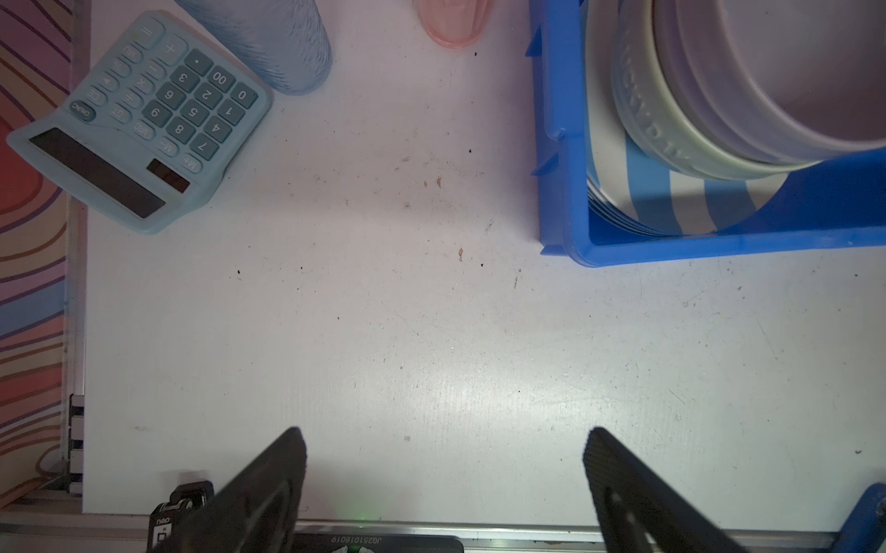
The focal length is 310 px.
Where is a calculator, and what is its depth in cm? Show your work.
Location: (146, 133)
Edges: (83, 201), (204, 40)
Apparent size = sqrt((204 - 83)**2 + (201 - 40)**2) = 201 px
Physical size ~ 14.9 cm
Distance from the camera = focal length * physical size / apparent size = 310 * 14.9 / 201 = 23.0 cm
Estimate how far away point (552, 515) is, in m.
0.294
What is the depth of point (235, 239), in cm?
27.4
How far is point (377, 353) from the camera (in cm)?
28.3
